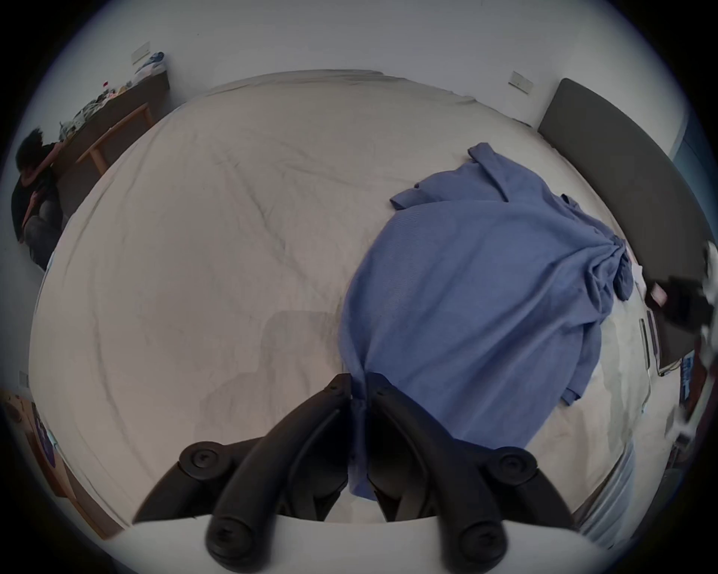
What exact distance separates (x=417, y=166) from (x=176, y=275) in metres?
0.286

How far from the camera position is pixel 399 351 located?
0.459 ft

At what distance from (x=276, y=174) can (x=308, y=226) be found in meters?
0.092

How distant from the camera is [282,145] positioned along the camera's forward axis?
0.231 meters

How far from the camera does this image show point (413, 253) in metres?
0.165

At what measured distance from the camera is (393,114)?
1.117ft

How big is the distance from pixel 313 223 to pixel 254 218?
0.180ft

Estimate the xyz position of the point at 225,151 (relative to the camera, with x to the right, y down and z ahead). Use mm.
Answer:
(-190, -193, 222)

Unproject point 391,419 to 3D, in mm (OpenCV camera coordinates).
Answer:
(12, 50, 70)

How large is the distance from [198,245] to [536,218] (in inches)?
14.77

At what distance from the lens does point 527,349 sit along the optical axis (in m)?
0.143

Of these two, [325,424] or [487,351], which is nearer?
[325,424]

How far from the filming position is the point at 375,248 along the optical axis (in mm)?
163

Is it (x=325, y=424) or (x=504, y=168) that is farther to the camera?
(x=504, y=168)

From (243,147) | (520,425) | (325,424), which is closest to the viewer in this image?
(325,424)

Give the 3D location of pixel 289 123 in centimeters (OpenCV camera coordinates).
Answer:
(-11.8, -27.6, 27.5)

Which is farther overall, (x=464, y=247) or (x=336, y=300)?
(x=464, y=247)

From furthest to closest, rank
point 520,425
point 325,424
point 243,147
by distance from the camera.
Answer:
point 243,147
point 520,425
point 325,424

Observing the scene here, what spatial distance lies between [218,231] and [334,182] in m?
0.122

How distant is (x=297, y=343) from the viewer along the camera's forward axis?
0.415 ft

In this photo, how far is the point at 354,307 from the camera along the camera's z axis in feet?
0.467

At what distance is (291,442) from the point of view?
2.13 inches

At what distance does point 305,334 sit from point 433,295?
0.325 feet
